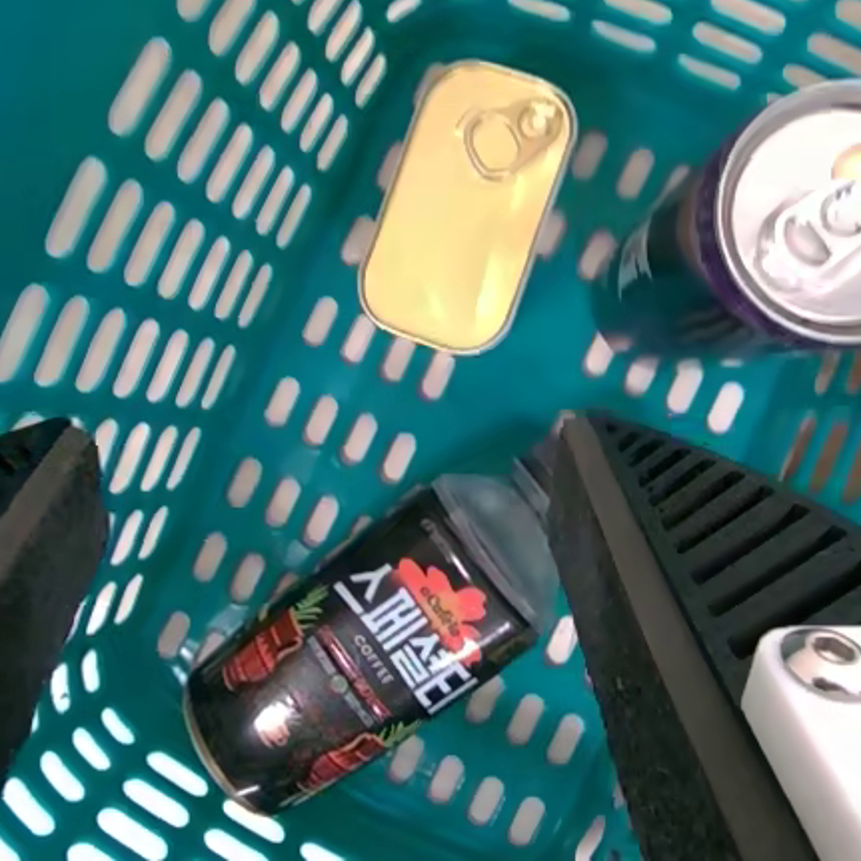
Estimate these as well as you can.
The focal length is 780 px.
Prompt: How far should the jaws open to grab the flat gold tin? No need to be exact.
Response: Approx. 5 centimeters.

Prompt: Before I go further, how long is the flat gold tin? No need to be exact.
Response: Approx. 10 centimeters.

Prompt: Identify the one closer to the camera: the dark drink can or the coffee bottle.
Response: The dark drink can.

